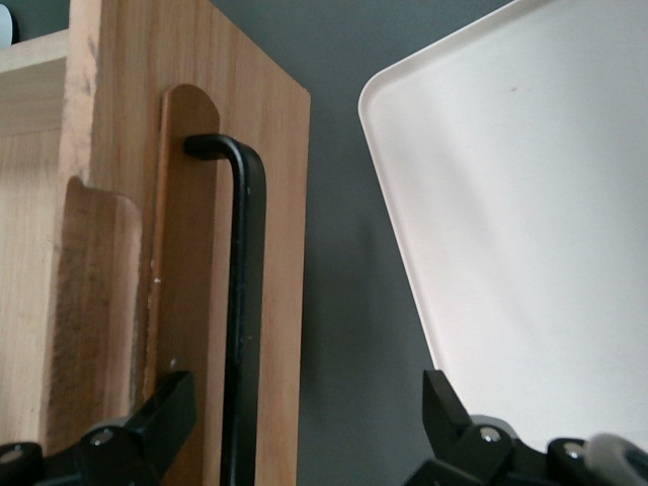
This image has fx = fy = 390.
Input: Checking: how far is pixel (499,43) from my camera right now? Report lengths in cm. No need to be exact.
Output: 35
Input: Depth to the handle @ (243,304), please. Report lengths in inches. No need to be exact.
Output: 5
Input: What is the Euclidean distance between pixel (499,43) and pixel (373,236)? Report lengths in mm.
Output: 209
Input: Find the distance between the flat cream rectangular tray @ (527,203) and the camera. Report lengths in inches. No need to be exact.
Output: 13
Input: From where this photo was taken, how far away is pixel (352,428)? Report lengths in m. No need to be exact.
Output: 0.39
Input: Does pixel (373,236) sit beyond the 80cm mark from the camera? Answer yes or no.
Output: no
